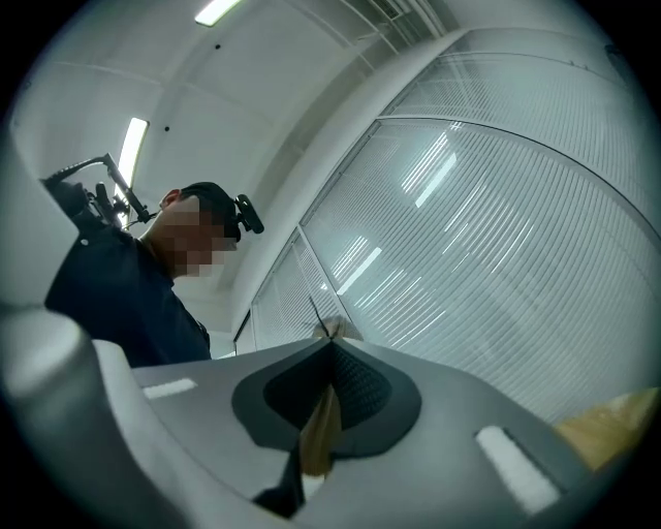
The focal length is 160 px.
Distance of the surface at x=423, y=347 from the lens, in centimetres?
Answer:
~44.0 cm
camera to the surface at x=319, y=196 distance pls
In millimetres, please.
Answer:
~1259 mm
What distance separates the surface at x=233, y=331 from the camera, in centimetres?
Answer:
~207.3 cm
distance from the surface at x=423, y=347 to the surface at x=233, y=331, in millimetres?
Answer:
~2565 mm
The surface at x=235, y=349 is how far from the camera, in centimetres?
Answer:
~202.5 cm
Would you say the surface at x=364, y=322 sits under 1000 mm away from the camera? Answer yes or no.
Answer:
Yes
